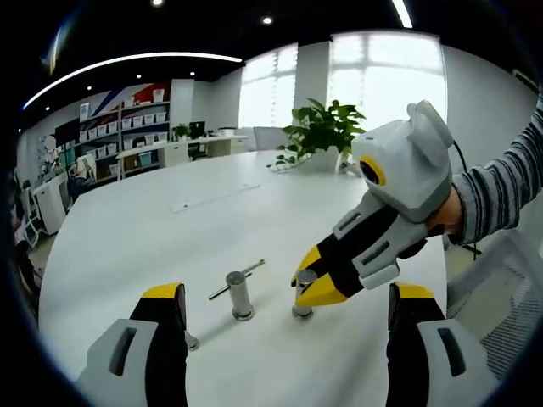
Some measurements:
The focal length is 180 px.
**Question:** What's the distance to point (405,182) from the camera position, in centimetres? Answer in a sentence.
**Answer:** From the lens, point (405,182) is about 9.5 centimetres away.

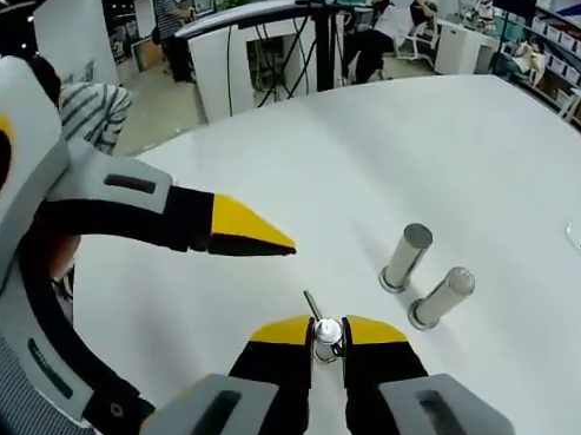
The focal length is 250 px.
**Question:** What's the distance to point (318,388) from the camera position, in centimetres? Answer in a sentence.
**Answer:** From the lens, point (318,388) is about 14.2 centimetres away.

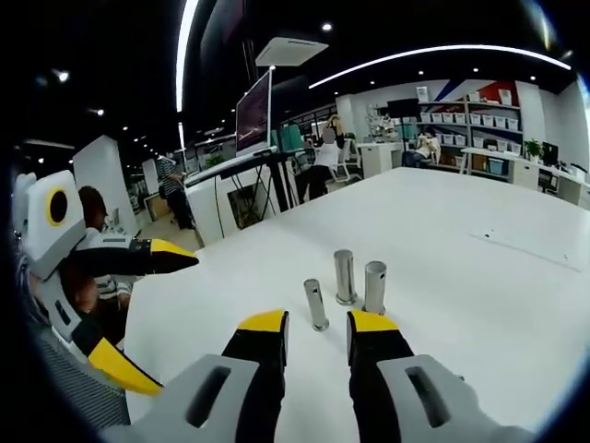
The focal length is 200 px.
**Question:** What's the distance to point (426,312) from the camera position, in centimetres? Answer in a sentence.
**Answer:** From the lens, point (426,312) is about 17.0 centimetres away.

